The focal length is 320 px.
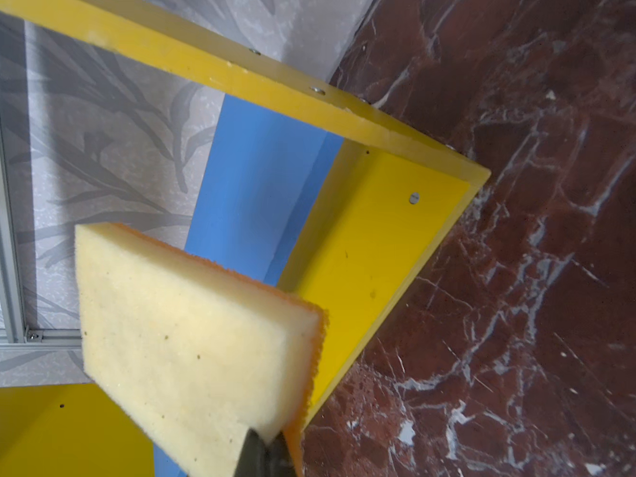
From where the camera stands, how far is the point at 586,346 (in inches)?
8.17

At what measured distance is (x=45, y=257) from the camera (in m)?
0.511

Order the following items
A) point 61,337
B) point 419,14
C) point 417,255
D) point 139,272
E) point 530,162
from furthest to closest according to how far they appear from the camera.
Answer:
point 61,337
point 419,14
point 417,255
point 530,162
point 139,272

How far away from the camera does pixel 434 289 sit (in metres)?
0.285

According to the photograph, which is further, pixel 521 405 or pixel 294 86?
pixel 521 405

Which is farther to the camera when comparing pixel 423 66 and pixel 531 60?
pixel 423 66

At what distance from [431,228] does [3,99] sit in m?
0.502

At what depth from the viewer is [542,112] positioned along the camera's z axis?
0.245 m

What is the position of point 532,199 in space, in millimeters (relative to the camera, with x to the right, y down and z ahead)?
(135, -23, 241)

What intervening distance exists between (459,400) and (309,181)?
190 mm

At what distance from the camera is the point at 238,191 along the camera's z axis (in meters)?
0.274

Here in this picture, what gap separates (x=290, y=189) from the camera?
8.08 inches

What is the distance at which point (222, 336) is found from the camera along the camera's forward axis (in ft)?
0.286

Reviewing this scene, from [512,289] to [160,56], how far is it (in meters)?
0.245

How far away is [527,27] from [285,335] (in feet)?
0.928

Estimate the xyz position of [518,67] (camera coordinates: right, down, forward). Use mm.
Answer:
(135, -110, 261)

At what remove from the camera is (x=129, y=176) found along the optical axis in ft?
1.555

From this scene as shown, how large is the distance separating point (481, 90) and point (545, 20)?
4.7 cm

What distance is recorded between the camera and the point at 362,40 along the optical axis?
39.9 centimetres

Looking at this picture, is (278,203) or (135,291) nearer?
(135,291)

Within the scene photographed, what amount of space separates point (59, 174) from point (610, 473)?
0.621 metres

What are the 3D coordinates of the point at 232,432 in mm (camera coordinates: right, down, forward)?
(-25, 53, 89)

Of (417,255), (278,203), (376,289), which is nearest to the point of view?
(278,203)
